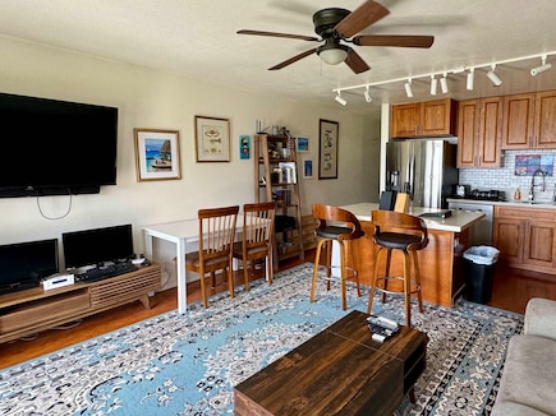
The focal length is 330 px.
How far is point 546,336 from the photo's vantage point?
162 centimetres

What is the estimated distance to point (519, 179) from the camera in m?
4.39

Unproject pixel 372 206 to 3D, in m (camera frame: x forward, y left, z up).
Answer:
(3.93, -1.18, 0.03)

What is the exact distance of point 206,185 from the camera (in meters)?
4.20

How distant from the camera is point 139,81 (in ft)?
11.6

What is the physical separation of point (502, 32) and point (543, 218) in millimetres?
2777

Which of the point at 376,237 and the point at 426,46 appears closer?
the point at 426,46

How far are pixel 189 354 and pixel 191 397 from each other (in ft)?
1.59

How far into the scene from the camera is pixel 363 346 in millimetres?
1789

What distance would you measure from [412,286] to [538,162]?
2940 millimetres

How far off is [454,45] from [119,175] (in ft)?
10.8

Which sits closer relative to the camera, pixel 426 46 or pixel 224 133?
pixel 426 46

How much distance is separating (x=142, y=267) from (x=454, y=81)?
12.8 ft

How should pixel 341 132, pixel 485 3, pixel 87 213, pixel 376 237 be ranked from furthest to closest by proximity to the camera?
pixel 341 132
pixel 87 213
pixel 376 237
pixel 485 3

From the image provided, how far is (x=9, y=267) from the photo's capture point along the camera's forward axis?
2.87 metres

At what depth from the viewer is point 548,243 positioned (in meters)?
3.80

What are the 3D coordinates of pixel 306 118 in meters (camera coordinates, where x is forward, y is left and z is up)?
(5.21, -0.48, 1.46)

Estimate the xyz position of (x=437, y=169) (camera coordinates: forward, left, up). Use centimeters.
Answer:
(445, -231, 57)

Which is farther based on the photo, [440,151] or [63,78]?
[440,151]

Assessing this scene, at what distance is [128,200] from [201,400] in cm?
220

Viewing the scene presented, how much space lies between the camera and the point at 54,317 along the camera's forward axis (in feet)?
9.40

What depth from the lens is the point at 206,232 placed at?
342 cm

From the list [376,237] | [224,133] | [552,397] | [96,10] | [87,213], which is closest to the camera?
[552,397]
